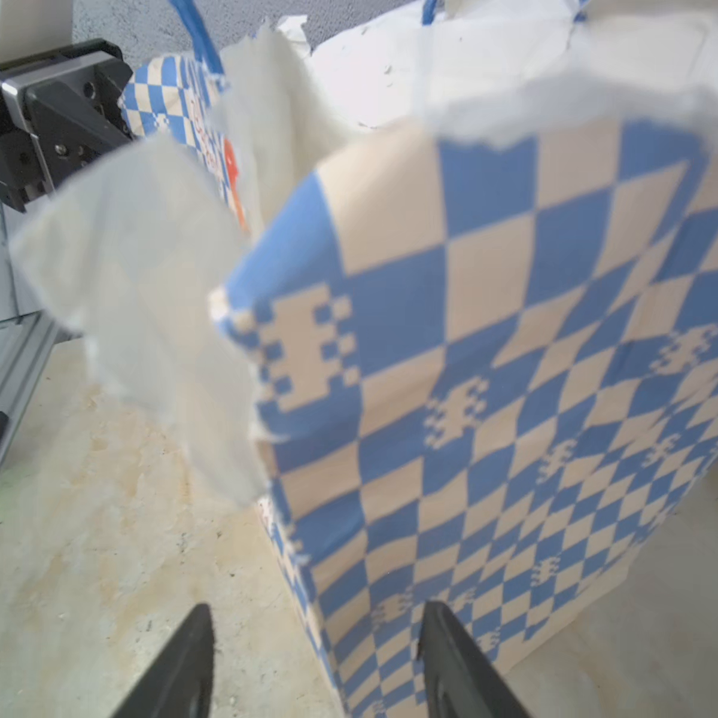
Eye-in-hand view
How should I move, left or right, to get my gripper in line with the blue-and-cream checkered paper bag @ 531,385?
right

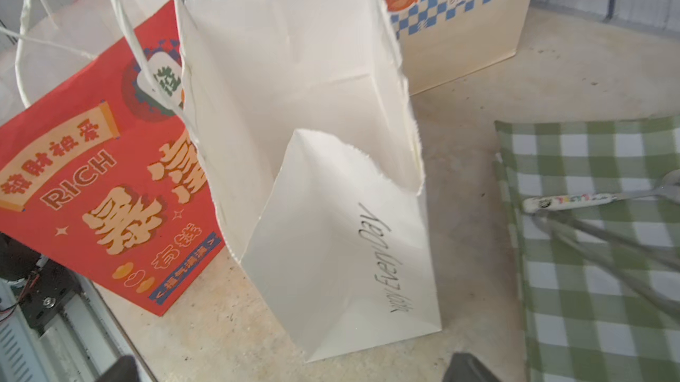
How should I move, left or right, to get my gripper in line with the red bag @ 105,186?
left

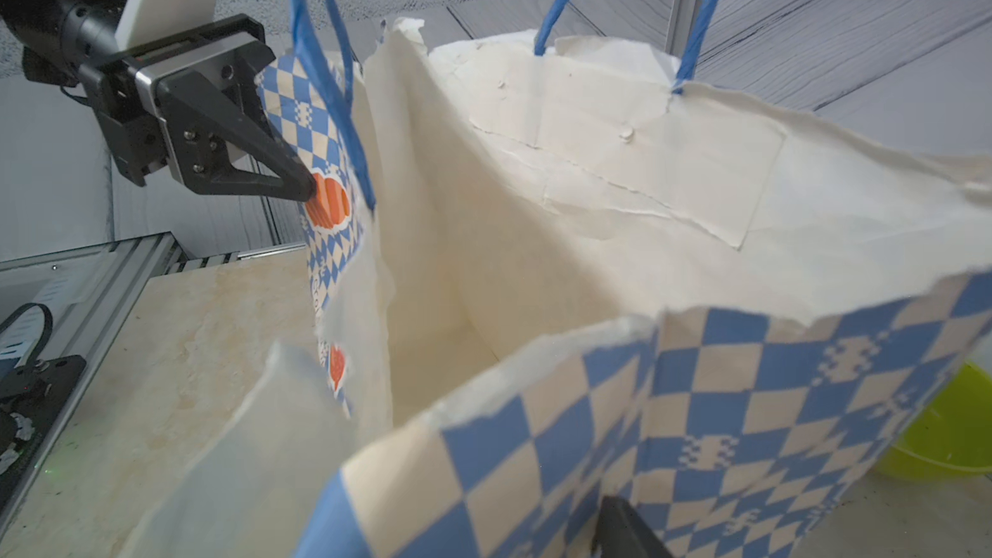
How should I move, left or right, to get my gripper in line with the paper bag @ 594,175?
right

